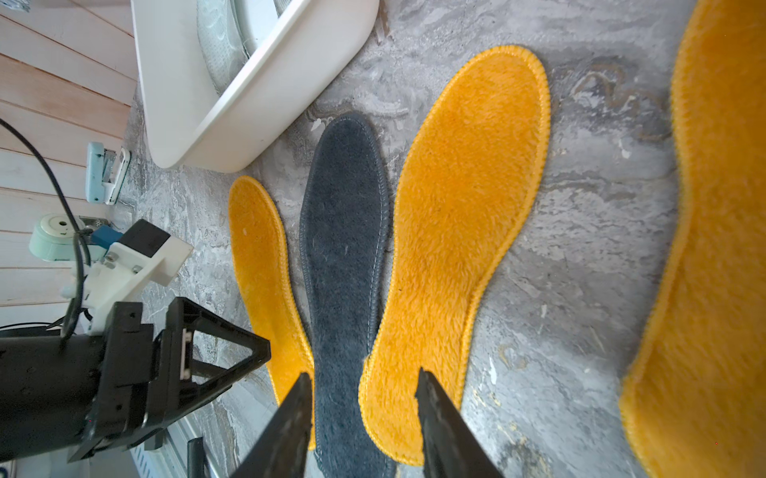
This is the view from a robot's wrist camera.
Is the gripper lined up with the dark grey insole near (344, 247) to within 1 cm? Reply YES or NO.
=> NO
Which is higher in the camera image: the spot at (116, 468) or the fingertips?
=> the fingertips
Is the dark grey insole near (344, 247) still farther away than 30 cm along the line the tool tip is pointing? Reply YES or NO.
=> NO
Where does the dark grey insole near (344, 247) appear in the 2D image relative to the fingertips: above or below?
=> above
